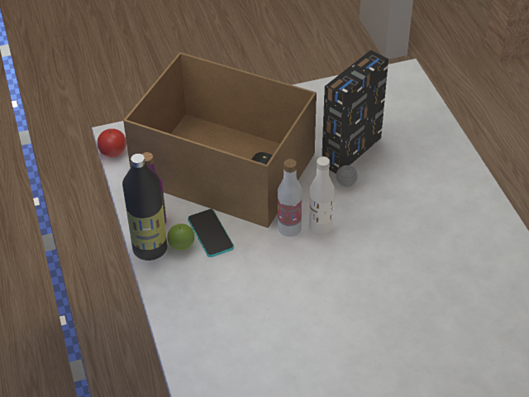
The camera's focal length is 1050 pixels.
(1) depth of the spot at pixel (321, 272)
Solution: 2.58m.
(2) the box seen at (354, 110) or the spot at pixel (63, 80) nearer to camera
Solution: The box seen at (354, 110).
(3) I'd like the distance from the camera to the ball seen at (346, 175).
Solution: 2.74m.
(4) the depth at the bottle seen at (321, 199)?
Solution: 2.57m.
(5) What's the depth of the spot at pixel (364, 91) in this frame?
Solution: 2.69m.
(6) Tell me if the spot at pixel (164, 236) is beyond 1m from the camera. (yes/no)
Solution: Yes.
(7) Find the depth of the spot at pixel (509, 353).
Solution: 2.41m.
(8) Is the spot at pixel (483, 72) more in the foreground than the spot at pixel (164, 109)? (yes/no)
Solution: No.
